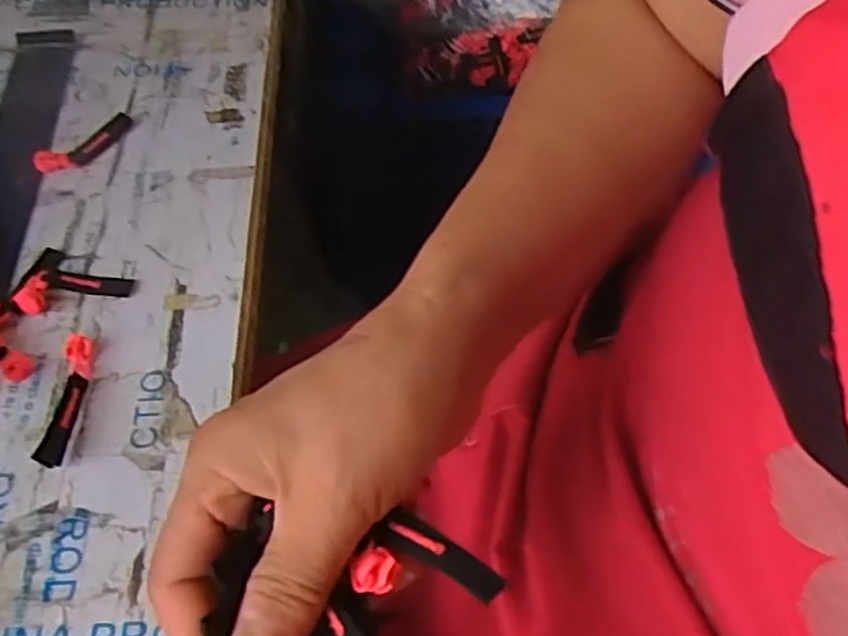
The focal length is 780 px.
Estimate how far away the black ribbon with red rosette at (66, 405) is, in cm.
37.0
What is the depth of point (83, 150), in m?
0.47
